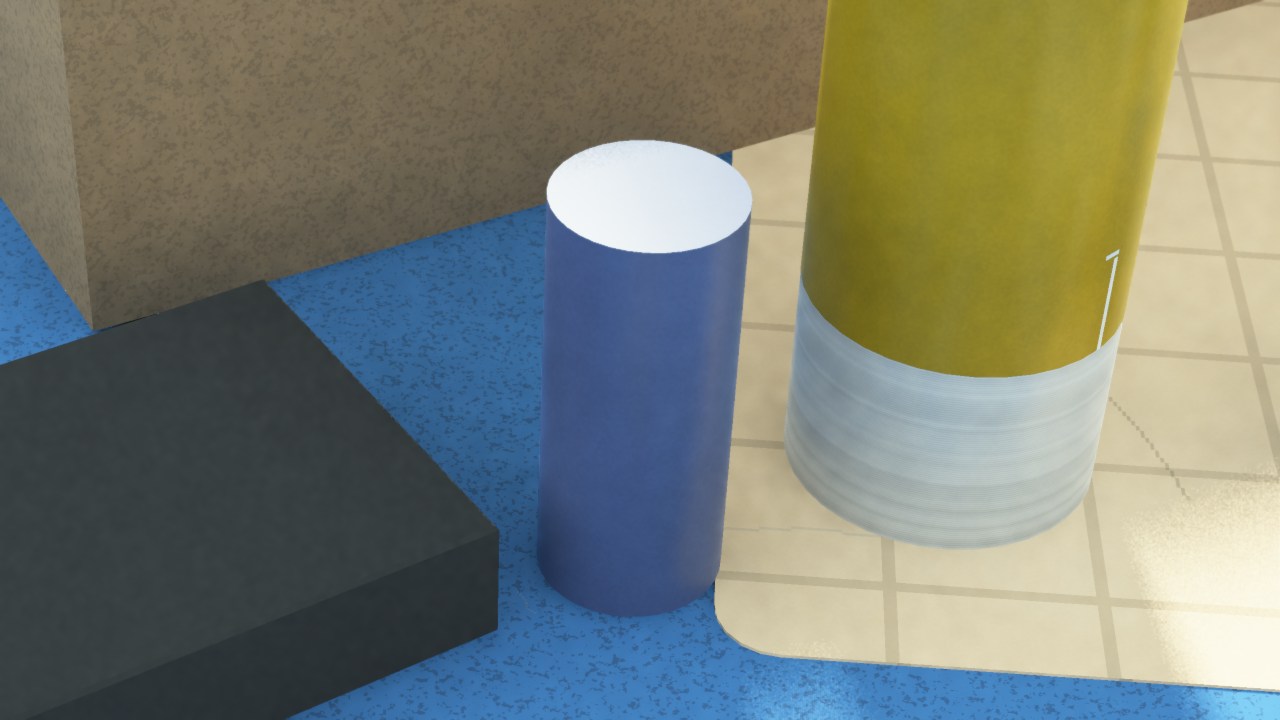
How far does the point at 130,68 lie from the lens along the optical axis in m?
0.472

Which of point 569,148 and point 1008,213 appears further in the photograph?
point 569,148

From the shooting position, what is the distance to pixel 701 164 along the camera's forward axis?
41.5cm

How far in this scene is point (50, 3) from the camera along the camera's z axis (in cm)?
46.1

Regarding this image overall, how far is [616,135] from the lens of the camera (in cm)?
54.6

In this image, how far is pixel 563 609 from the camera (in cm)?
44.2

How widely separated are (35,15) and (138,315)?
6.6cm

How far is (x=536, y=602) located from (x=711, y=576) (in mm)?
32

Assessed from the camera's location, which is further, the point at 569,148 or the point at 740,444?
the point at 569,148

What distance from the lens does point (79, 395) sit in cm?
44.5

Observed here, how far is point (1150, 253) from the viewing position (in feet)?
1.775

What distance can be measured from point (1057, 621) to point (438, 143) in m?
0.167

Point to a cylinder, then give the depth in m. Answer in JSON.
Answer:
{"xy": [639, 373], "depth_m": 0.408}

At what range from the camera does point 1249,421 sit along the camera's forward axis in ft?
1.623

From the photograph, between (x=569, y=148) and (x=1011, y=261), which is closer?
(x=1011, y=261)

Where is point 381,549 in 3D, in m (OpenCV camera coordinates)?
(-0.043, 0.032, 0.416)

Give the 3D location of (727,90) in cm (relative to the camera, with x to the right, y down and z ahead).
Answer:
(2.0, -6.0, 55.6)
